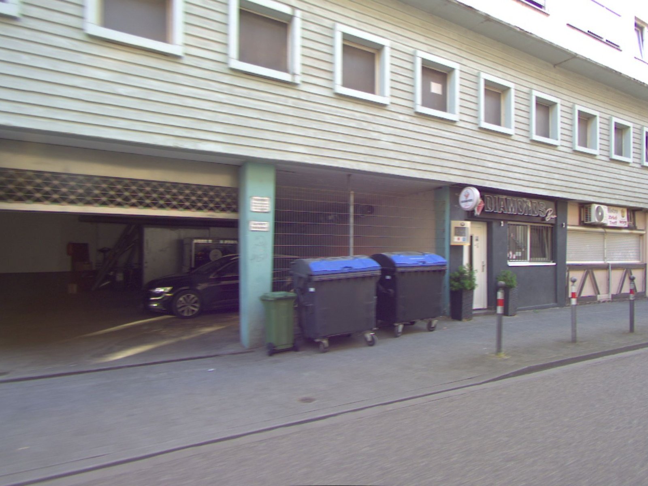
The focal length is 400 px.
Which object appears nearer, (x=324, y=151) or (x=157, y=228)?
(x=324, y=151)

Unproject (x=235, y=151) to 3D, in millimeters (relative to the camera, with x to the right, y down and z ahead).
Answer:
(-1394, -1390, 6367)

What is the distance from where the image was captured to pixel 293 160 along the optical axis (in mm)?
6991

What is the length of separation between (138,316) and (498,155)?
9.17 meters

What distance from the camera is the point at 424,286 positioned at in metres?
7.29

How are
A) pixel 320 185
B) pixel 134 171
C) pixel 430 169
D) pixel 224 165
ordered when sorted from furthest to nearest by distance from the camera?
pixel 320 185, pixel 430 169, pixel 224 165, pixel 134 171

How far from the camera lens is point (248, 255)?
6667 millimetres

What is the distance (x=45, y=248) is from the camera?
47.1 ft

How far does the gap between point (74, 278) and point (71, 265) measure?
1.47 ft

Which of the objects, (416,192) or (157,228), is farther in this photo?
(157,228)

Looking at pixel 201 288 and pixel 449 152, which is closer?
pixel 449 152

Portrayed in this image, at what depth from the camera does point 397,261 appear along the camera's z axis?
275 inches

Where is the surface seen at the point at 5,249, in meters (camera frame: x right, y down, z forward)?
(-10.63, 0.21, 13.80)

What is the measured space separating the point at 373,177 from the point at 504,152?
11.5 feet

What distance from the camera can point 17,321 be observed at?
8.57 metres

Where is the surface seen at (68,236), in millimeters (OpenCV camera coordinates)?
(-9300, -216, 14960)

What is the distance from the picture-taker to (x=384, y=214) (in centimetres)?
1128

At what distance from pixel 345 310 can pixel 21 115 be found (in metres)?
4.98

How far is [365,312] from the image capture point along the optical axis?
6644 mm

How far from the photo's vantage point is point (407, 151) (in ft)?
26.0

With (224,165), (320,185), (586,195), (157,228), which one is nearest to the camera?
(224,165)

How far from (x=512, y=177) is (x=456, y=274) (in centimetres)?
283

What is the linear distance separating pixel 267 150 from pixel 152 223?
35.0 ft
